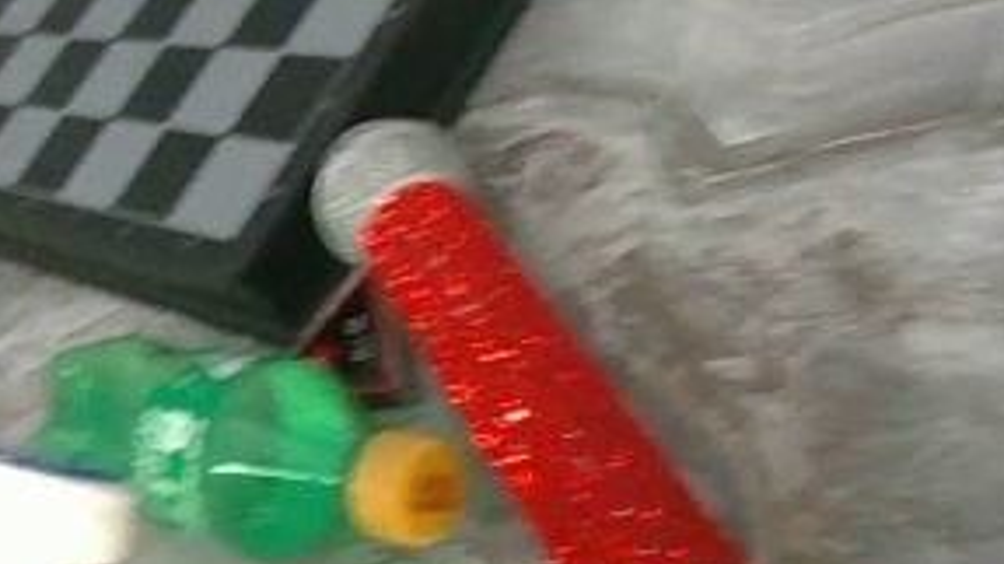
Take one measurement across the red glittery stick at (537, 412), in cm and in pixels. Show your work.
Actual size ≈ 3.8 cm
Opposite edges: (484, 452), (600, 368)
Apparent size = √((600 - 484)² + (452 - 368)²) = 143 px
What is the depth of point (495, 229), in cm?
41.7
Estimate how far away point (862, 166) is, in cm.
38.7
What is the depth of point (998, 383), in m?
0.330
